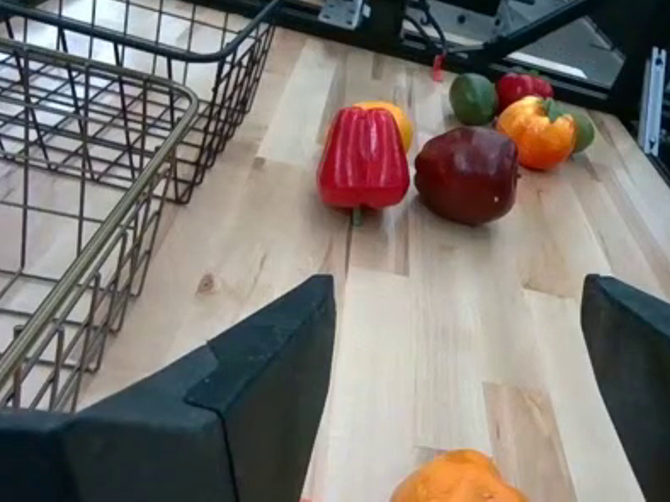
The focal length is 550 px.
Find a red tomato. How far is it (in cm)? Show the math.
Pixel: (517, 85)
Edges: (497, 95), (546, 81)
Size in pixels = √((546 − 497)² + (95 − 81)²) = 51 px
True size ≈ 6.2 cm
Distance from the camera = focal length × true size / size in pixels = 550 × 6.2 / 51 = 66.9 cm
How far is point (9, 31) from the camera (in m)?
0.468
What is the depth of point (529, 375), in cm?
33.5
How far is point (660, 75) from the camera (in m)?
0.731
